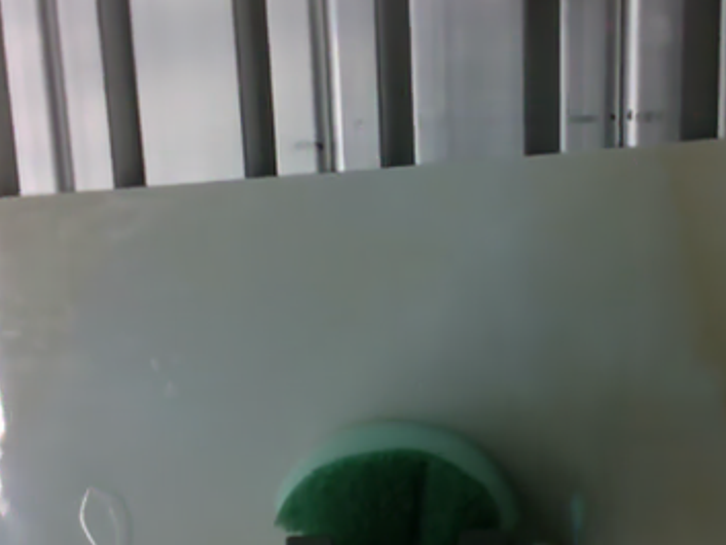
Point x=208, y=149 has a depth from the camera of 27 cm.
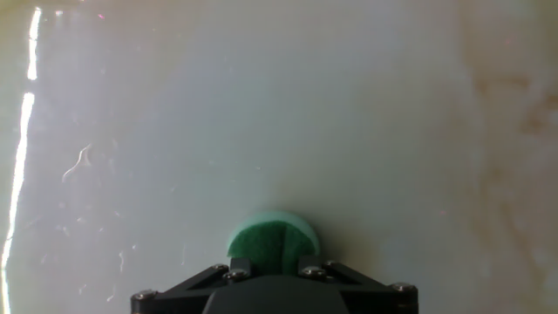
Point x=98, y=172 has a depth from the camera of 28 cm.
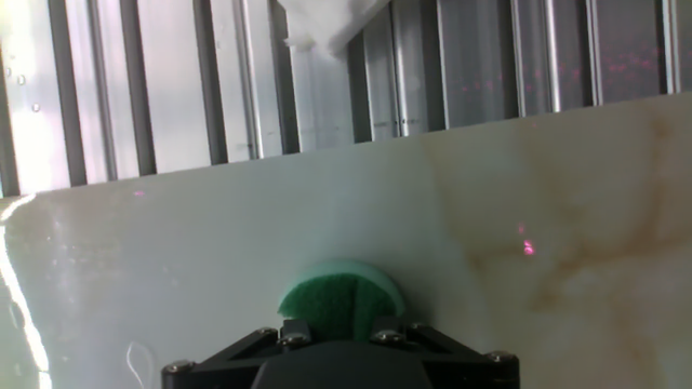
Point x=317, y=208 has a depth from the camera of 27 cm.
